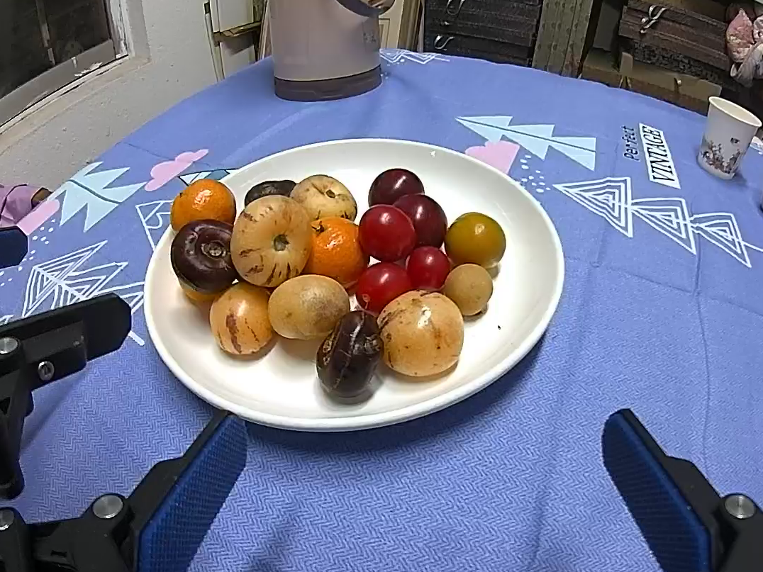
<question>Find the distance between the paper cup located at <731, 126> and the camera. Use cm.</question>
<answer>Its depth is about 37.5 cm.</answer>
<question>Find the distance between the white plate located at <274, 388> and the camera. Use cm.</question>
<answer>Its depth is about 20.9 cm.</answer>
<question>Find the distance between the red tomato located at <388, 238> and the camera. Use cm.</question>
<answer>Its depth is about 23.6 cm.</answer>
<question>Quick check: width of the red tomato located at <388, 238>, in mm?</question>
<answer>32 mm or so.</answer>
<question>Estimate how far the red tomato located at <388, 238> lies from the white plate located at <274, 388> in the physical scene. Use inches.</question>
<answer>It's about 4.0 in.</answer>
